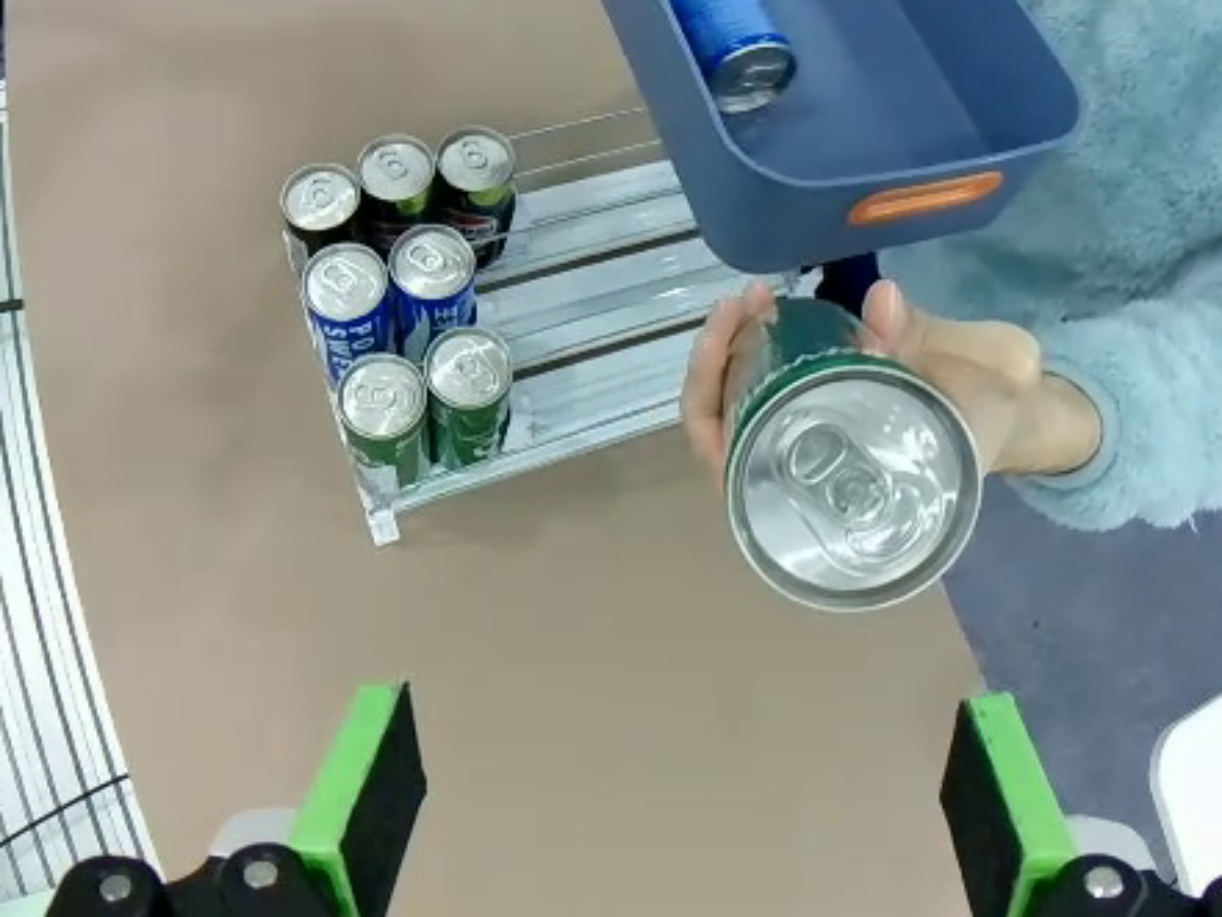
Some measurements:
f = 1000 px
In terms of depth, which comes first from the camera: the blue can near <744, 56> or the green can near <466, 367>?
The blue can
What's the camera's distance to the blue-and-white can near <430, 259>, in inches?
22.9 in
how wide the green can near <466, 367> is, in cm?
4.5 cm
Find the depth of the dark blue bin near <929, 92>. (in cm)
55.4 cm
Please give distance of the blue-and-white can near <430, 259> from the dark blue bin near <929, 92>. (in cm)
31.4 cm
